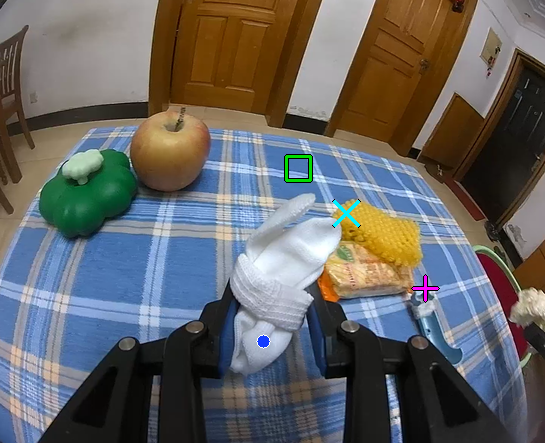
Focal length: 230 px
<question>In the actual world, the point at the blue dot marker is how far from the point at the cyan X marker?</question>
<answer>about 13.1 centimetres</answer>
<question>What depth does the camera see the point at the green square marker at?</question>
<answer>about 25.8 centimetres</answer>
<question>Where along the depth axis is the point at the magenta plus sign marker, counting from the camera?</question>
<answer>about 18.0 centimetres</answer>
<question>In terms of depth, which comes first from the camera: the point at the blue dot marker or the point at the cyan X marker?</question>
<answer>the point at the blue dot marker</answer>
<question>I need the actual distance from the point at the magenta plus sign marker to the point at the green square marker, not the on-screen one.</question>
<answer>about 18.6 centimetres</answer>
